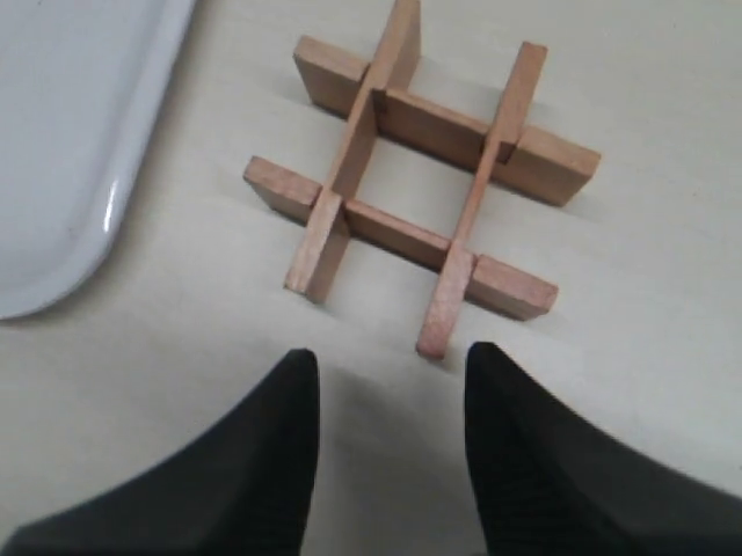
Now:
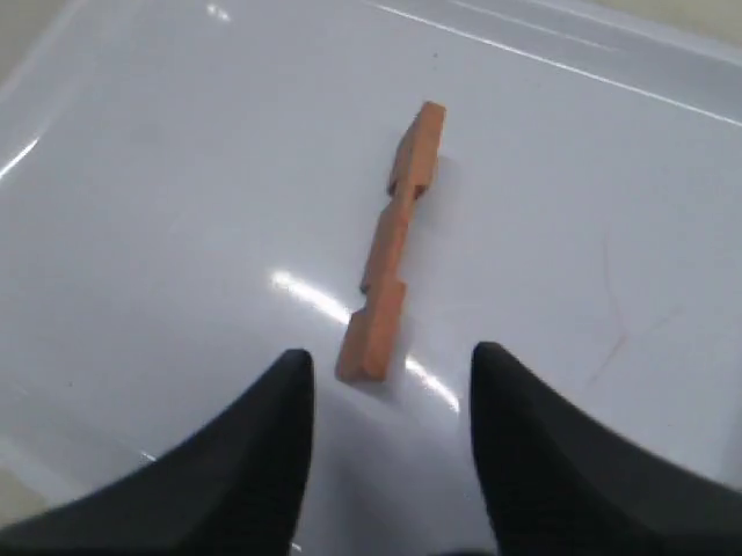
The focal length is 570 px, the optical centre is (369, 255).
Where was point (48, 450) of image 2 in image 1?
out of view
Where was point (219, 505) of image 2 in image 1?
on the gripper
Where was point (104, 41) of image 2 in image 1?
out of view
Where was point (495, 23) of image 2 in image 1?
out of view
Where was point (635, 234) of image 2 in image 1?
out of view
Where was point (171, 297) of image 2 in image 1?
out of view
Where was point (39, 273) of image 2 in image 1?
out of view
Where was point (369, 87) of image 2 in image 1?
out of view
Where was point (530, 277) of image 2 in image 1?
out of view
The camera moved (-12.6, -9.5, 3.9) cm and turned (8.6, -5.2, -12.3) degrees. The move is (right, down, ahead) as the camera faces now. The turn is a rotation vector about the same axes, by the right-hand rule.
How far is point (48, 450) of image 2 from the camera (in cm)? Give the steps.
Same point in image 1: out of view, so can't triangulate
Depth by eye ≈ 15.6 cm
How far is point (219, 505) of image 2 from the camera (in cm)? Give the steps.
Same point in image 1: it moves with the camera, so can't triangulate
Depth by eye ≈ 6.2 cm
